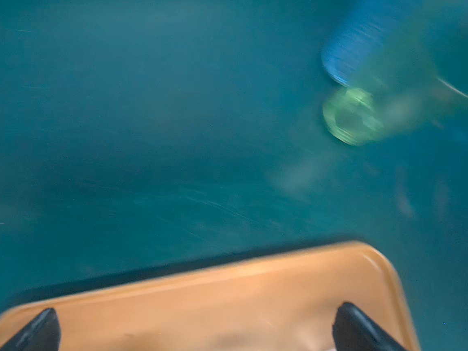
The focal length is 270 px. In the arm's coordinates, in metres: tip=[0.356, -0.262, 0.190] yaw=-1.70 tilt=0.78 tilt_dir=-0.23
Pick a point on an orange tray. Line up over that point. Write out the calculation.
Orange tray: at (234, 322)
Where the gripper would land: (172, 280)
Error right in the picture ~ 0.059 m
Error up in the picture ~ -0.034 m
Picture right, in the arm's axes = (cos(yaw), sin(yaw)) = (cos(-1.70), sin(-1.70)) = (-0.129, -0.992)
Picture up, in the arm's axes = (-sin(yaw), cos(yaw)) = (0.992, -0.129)
Move = error right * picture right + error up * picture up = 0.059 * (-0.129, -0.992) + (-0.034) * (0.992, -0.129) = (-0.041, -0.054) m
Target = tip + move = (0.356, -0.262) + (-0.041, -0.054) = (0.315, -0.316) m
Distance to move = sqrt((-0.041)**2 + (-0.054)**2) = 0.068 m
Already lined up (within 0.02 m)? 0.068 >= 0.02, so no
